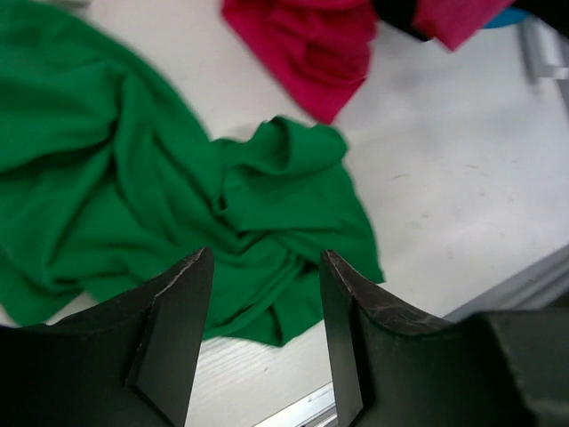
What's the camera depth reading for the green cloth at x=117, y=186? Tell me briefly. -> I'd say 0.231 meters.
Left of the end effector or right of it, where's the green cloth? Tell me briefly. -> The green cloth? left.
